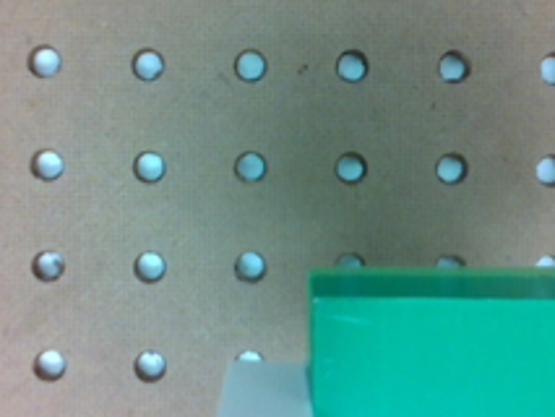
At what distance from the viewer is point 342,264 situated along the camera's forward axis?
203 millimetres

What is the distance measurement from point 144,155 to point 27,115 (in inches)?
1.18

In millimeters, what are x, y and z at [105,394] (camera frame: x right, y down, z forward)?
(-44, 47, 208)

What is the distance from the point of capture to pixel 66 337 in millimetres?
206

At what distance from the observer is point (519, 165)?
20.0 cm

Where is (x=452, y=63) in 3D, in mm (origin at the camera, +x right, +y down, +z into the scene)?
(44, -36, 199)

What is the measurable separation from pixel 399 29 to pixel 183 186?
0.067m

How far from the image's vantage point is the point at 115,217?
202 millimetres

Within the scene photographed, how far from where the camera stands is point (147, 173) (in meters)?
0.203

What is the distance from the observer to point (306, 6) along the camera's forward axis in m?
0.196

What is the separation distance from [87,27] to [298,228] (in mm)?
72

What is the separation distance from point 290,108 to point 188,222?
0.127ft

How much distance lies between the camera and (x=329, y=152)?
200 millimetres

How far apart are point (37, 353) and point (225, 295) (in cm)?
5.0

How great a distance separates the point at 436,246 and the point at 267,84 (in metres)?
0.059

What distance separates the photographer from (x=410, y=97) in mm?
198

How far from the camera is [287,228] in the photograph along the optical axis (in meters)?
0.202

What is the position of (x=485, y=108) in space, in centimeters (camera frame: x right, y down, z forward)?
(5.2, -2.5, 19.9)
